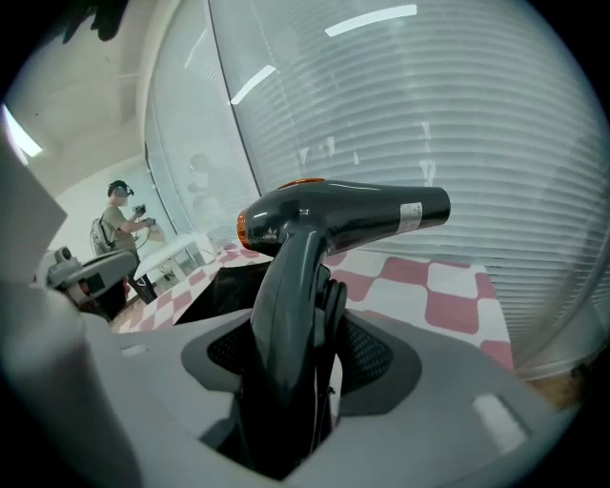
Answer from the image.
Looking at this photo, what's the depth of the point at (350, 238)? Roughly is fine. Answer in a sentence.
The depth is 12 cm.
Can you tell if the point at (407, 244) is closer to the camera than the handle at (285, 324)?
no
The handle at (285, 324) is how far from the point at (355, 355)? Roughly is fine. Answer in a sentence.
My estimate is 5 cm.
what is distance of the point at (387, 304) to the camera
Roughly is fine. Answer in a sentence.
The depth is 19 cm.
